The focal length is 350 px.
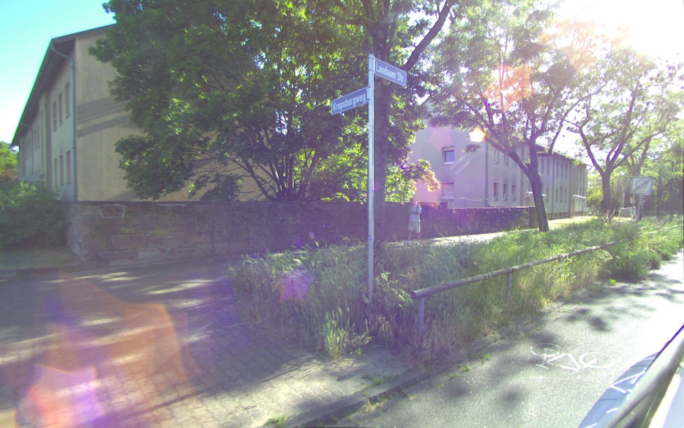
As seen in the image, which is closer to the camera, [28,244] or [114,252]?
[114,252]

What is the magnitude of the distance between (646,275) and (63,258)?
42.3 feet

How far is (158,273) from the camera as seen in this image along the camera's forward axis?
7109mm

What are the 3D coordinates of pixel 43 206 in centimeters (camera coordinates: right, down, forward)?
(-741, -8, 892)

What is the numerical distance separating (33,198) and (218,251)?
16.3 ft

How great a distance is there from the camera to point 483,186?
25.9m

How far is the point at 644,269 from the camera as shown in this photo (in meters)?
8.08

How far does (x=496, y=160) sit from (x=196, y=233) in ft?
79.3

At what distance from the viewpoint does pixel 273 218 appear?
1026 centimetres

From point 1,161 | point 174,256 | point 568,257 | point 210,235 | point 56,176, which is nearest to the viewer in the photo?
point 568,257

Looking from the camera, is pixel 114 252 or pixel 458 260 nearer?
pixel 458 260

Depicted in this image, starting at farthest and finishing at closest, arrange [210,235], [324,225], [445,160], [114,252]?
[445,160], [324,225], [210,235], [114,252]

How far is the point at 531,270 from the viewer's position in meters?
7.39

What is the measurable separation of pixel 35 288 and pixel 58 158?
47.7 ft

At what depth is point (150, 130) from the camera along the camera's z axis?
10.0 metres

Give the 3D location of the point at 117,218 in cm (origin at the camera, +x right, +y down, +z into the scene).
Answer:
(-481, 17, 771)

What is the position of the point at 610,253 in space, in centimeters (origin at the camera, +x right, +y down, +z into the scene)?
(661, 100, 857)

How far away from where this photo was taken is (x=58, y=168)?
17.3 metres

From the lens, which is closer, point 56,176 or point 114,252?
point 114,252

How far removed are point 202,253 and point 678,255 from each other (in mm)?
14662

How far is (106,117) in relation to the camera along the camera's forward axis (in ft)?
46.6

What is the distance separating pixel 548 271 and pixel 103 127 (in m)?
15.9

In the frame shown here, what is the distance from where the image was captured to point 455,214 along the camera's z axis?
1668 centimetres
